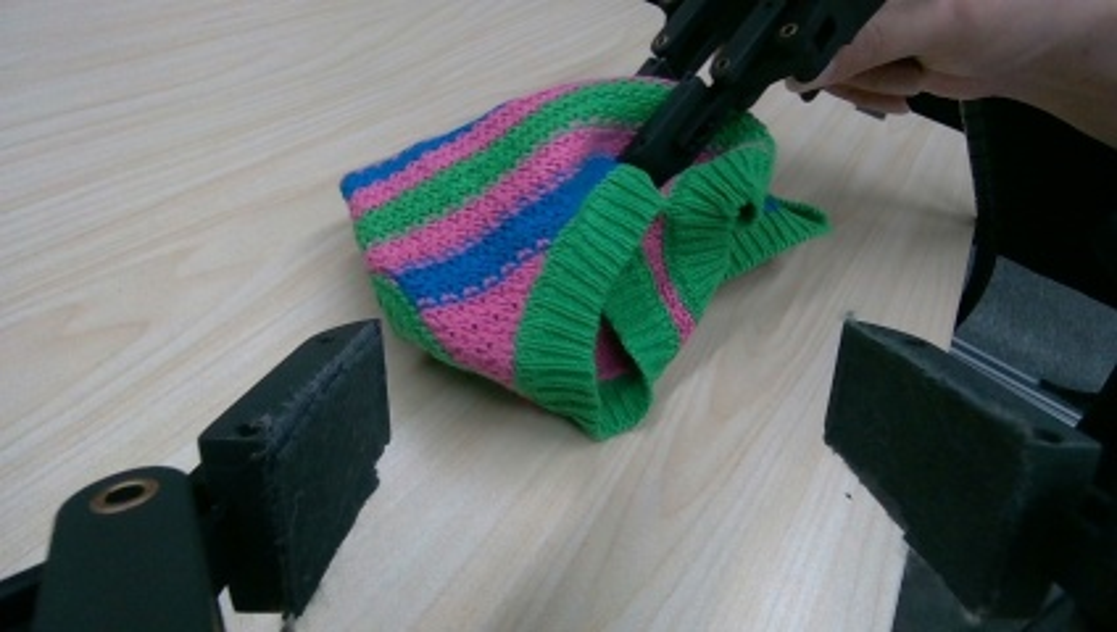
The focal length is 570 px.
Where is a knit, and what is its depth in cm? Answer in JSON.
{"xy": [549, 264], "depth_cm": 17.0}
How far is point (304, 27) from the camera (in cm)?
34.5
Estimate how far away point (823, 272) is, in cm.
26.9
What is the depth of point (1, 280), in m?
0.19
